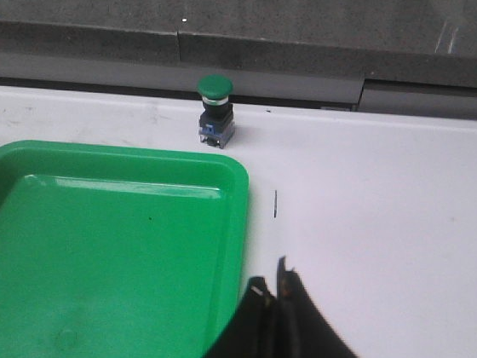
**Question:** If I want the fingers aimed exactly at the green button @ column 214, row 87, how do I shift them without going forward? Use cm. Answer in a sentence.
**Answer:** Jog 6.1 cm to the left and 2.0 cm up.

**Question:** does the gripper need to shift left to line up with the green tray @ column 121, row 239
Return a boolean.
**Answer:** true

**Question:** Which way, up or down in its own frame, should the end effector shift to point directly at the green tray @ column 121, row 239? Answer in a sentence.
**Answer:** In the gripper frame, pointing straight at the green tray @ column 121, row 239 requires the gripper to move down.

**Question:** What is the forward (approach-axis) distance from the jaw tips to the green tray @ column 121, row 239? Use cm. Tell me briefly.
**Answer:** 25.5 cm more.

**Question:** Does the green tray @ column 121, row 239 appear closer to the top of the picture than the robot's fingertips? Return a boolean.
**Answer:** True.

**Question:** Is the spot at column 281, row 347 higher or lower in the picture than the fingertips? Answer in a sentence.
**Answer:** In the picture, the spot at column 281, row 347 appears lower than the fingertips.

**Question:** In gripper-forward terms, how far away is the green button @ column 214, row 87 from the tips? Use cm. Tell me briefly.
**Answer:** Still 35.3 cm.

